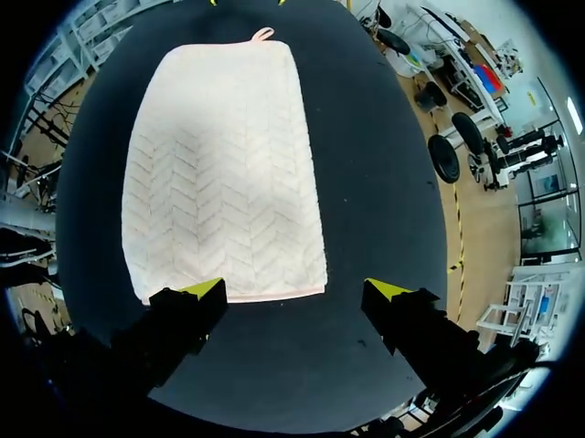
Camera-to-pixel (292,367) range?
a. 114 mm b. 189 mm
b.
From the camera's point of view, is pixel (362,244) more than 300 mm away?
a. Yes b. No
b.
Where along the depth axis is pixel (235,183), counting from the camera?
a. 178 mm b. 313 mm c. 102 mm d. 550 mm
a.
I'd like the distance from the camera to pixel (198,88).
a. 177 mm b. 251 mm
a.
